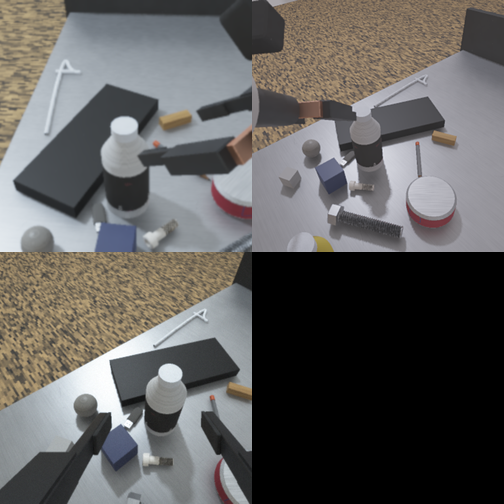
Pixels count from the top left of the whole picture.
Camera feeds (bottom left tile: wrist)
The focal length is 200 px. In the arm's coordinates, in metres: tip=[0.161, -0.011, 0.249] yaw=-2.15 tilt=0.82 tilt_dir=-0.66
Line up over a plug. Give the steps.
Plug: pixel (133, 417)
Spot straight below the gripper: (145, 480)
Offset right in the image ≈ -0.022 m
Offset up in the image ≈ 0.096 m
Image right, in the arm's axes = (cos(yaw), sin(yaw)) = (cos(-2.15), sin(-2.15)) = (-0.547, -0.837)
Image up, in the arm's axes = (-sin(yaw), cos(yaw)) = (0.837, -0.547)
Move = offset right × image right + offset up × image up = -0.022 × (-0.547, -0.837) + 0.096 × (0.837, -0.547) = (0.092, -0.034) m
Target = tip + move = (0.161, -0.011) + (0.092, -0.034) = (0.253, -0.045) m
Distance to move = √(0.092² + (-0.034)²) = 0.098 m
Lined up before moving (within 0.02 m)? 0.098 ≥ 0.02, so no
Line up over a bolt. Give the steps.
Bolt: pixel (156, 460)
Spot straight below the gripper: (145, 480)
Offset right in the image ≈ 0.015 m
Offset up in the image ≈ 0.023 m
Image right, in the arm's axes = (cos(yaw), sin(yaw)) = (cos(-2.15), sin(-2.15)) = (-0.547, -0.837)
Image up, in the arm's axes = (-sin(yaw), cos(yaw)) = (0.837, -0.547)
Move = offset right × image right + offset up × image up = 0.015 × (-0.547, -0.837) + 0.023 × (0.837, -0.547) = (0.011, -0.025) m
Target = tip + move = (0.161, -0.011) + (0.011, -0.025) = (0.172, -0.036) m
Distance to move = √(0.011² + (-0.025)²) = 0.027 m
Lined up before moving (within 0.02 m)? 0.027 ≥ 0.02, so no
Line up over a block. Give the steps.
Block: pixel (119, 447)
Spot straight below the gripper: (145, 480)
Offset right in the image ≈ -0.039 m
Offset up in the image ≈ 0.033 m
Image right, in the arm's axes = (cos(yaw), sin(yaw)) = (cos(-2.15), sin(-2.15)) = (-0.547, -0.837)
Image up, in the arm's axes = (-sin(yaw), cos(yaw)) = (0.837, -0.547)
Move = offset right × image right + offset up × image up = -0.039 × (-0.547, -0.837) + 0.033 × (0.837, -0.547) = (0.049, 0.015) m
Target = tip + move = (0.161, -0.011) + (0.049, 0.015) = (0.210, 0.004) m
Distance to move = √(0.049² + 0.015²) = 0.051 m
Lined up before moving (within 0.02 m)? 0.051 ≥ 0.02, so no
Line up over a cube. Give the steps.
Cube: pixel (60, 445)
Spot straight below the gripper: (145, 480)
Offset right in the image ≈ -0.128 m
Offset up in the image ≈ 0.040 m
Image right, in the arm's axes = (cos(yaw), sin(yaw)) = (cos(-2.15), sin(-2.15)) = (-0.547, -0.837)
Image up, in the arm's axes = (-sin(yaw), cos(yaw)) = (0.837, -0.547)
Move = offset right × image right + offset up × image up = -0.128 × (-0.547, -0.837) + 0.040 × (0.837, -0.547) = (0.103, 0.085) m
Target = tip + move = (0.161, -0.011) + (0.103, 0.085) = (0.264, 0.074) m
Distance to move = √(0.103² + 0.085²) = 0.134 m
Lined up before moving (within 0.02 m)? 0.134 ≥ 0.02, so no
